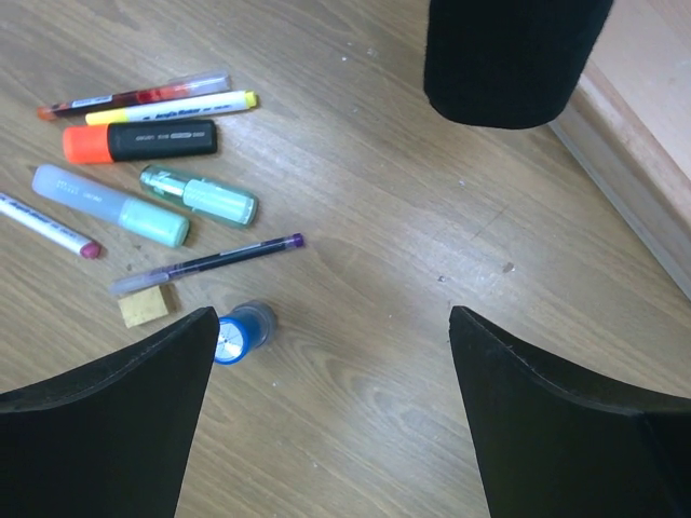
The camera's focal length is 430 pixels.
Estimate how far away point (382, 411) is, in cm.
30.0
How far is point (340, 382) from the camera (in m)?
0.302
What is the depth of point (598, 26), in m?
0.143
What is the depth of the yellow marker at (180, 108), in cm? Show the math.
True size ≈ 12.5 cm
Edge pixels: (86, 122), (257, 98)
Size in the image = √((257 - 86)² + (122 - 98)²) = 173 px
Distance = focal length · true size / size in the image = 430 · 12.5 / 173 = 31.1 cm
